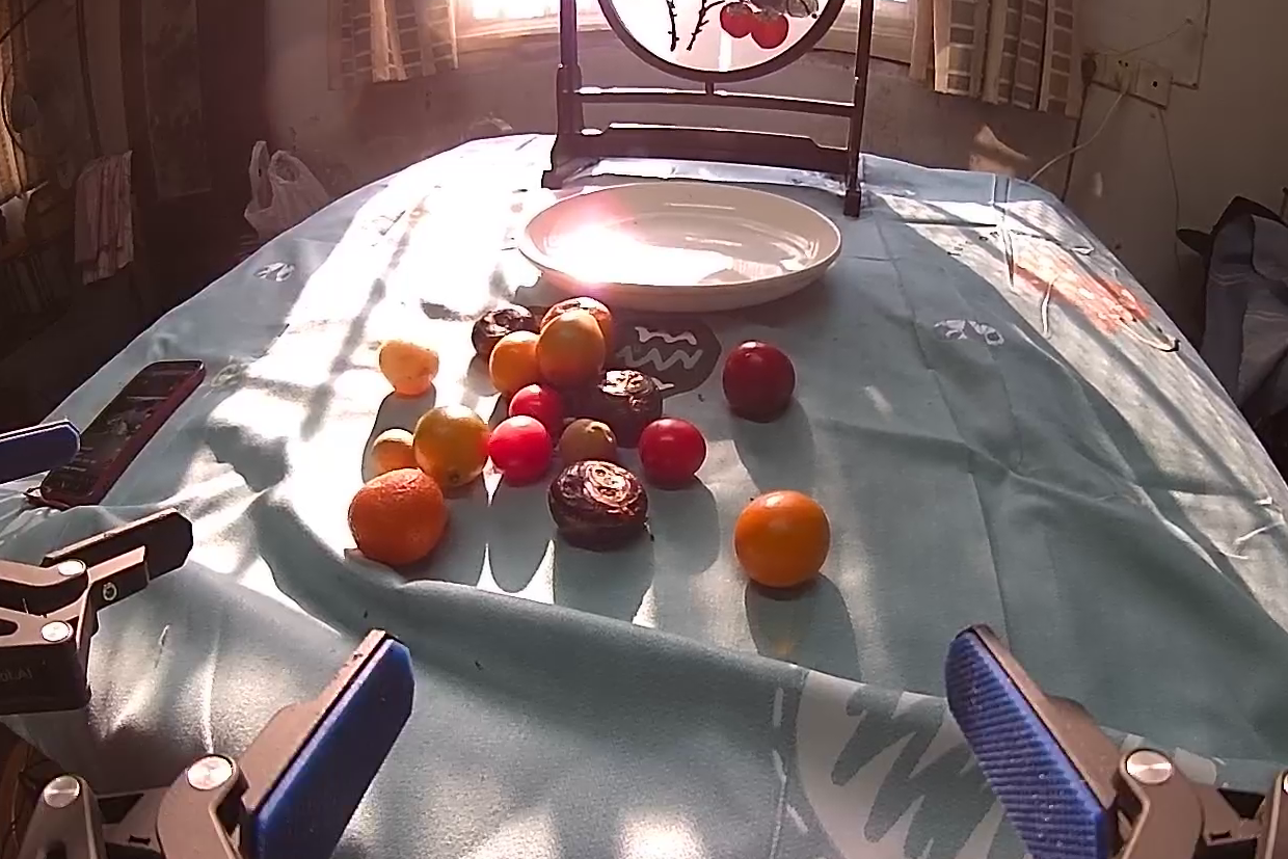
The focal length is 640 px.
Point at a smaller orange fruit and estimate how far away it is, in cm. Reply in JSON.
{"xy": [781, 536], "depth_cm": 24.0}
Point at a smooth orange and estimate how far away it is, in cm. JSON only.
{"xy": [452, 437], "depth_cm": 28.4}
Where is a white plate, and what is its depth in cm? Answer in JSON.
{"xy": [677, 245], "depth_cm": 52.5}
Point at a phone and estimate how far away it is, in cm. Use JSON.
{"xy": [158, 391], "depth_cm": 35.5}
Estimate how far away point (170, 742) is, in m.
0.159
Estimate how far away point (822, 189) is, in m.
0.691
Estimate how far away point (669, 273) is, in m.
0.478
